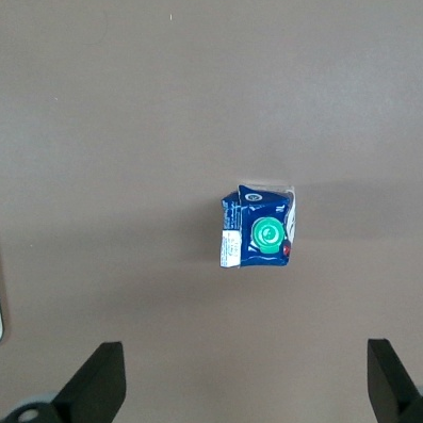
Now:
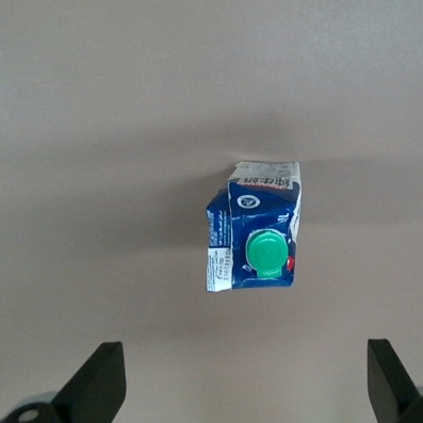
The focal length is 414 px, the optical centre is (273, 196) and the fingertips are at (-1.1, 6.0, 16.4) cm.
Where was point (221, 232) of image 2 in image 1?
[232, 218]
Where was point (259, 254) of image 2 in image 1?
[262, 235]
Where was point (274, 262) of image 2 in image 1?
[273, 242]
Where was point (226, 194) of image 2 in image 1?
[236, 192]
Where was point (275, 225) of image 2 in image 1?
[274, 214]
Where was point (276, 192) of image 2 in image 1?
[275, 193]
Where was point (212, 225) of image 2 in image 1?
[226, 212]
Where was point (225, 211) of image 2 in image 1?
[236, 202]
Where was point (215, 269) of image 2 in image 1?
[228, 247]
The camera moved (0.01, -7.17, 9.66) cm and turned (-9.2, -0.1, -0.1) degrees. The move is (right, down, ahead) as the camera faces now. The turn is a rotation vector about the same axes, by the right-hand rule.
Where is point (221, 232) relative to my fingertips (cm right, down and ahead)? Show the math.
Same point in image 1: (232, 218)
Lens distortion: small
Without the rotation = (232, 218) rotated by (9.2, 0.1, 0.1) degrees = (233, 151)
Disparity in y = 151 - 232 = -81 px
Pixels from centre = 151 - 196 = -45 px
Depth = (focal length · move down - pixels from centre · move ahead) / disparity = (414 · (-7.17) - (-45) · 9.66) / (-81) = (-2968.38 - (-434.7)) / (-81) = -2533.68 / (-81) = 31.3 cm
Right of the camera = (x - centre x) · depth / focal length = (221 - 273) · 31.3 / 414 = -3.9 cm
Down from the camera = (y - centre y) · depth / focal length = (232 - 196) · 31.3 / 414 = 2.7 cm
From the fingertips = (right, down, depth) - fingertips = (-3.9, 2.7, 31.3) - (-1.1, 6.0, 16.4) = (-2.8, -3.3, 14.9) cm
Between the fingers? no
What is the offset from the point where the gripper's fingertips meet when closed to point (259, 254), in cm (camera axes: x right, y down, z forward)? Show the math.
Same point in image 1: (262, 235)
Lens distortion: small
Without the rotation = (262, 235) rotated by (9.2, 0.1, 0.1) degrees = (263, 168)
Disparity in y = 168 - 254 = -86 px
Pixels from centre = 168 - 196 = -28 px
Depth = (focal length · move down - pixels from centre · move ahead) / disparity = (414 · (-7.17) - (-28) · 9.66) / (-86) = (-2968.38 - (-270.48)) / (-86) = -2697.9 / (-86) = 31.4 cm
Right of the camera = (x - centre x) · depth / focal length = (259 - 273) · 31.4 / 414 = -1.1 cm
Down from the camera = (y - centre y) · depth / focal length = (254 - 196) · 31.4 / 414 = 4.4 cm
From the fingertips = (right, down, depth) - fingertips = (-1.1, 4.4, 31.4) - (-1.1, 6.0, 16.4) = (0.0, -1.6, 15.0) cm
Between the fingers? no
